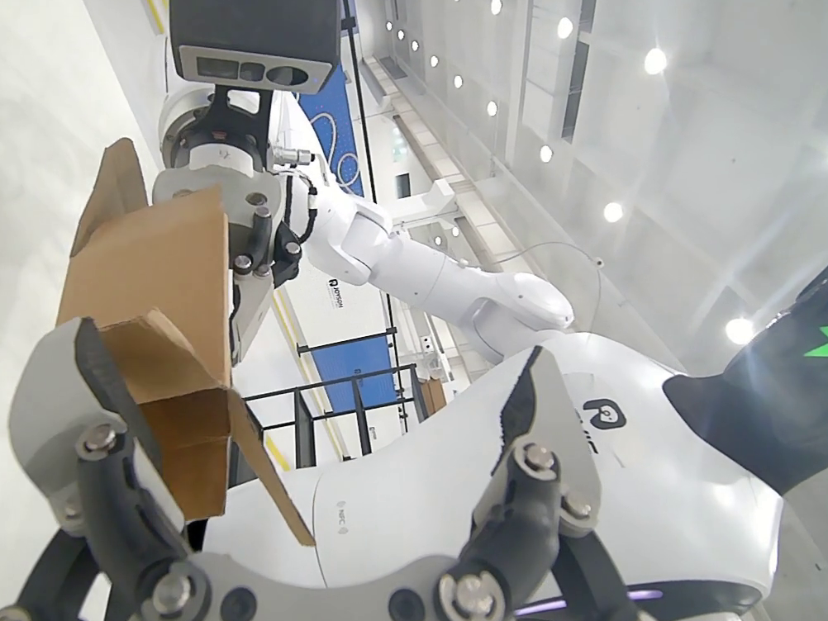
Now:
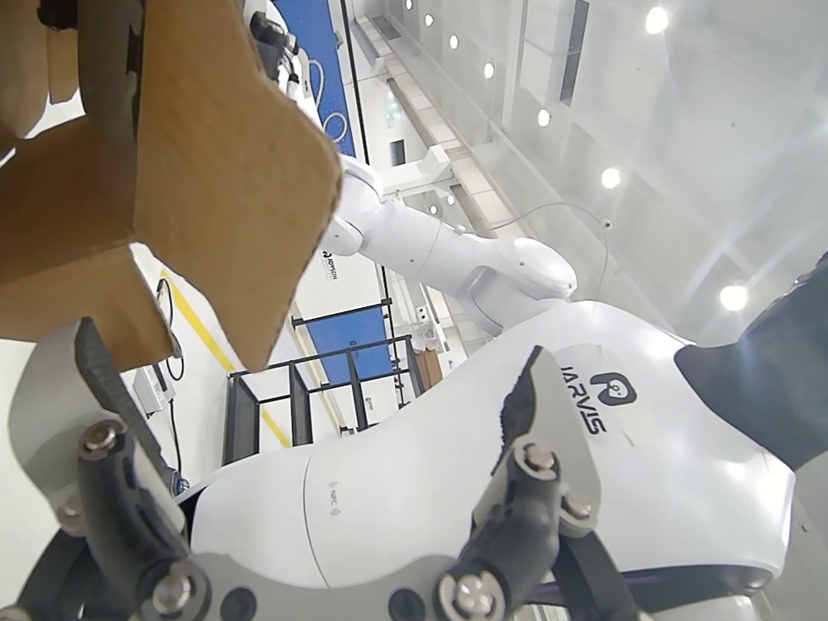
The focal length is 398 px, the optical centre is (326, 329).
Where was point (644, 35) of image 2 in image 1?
[644, 75]
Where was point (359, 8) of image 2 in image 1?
[367, 49]
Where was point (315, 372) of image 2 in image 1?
[319, 400]
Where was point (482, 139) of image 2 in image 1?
[485, 174]
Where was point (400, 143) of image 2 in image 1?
[405, 176]
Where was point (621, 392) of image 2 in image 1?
[612, 417]
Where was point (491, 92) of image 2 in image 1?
[494, 129]
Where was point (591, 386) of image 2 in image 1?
[584, 411]
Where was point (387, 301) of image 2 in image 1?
[392, 330]
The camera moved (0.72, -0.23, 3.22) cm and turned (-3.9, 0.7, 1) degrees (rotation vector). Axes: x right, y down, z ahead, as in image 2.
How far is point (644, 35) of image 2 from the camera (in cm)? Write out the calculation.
Same point in image 1: (644, 75)
Lens distortion: too large to triangulate
Depth ≈ 292.2 cm
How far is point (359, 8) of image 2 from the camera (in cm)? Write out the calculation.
Same point in image 1: (367, 49)
Lens distortion: too large to triangulate
Depth ≈ 609.9 cm
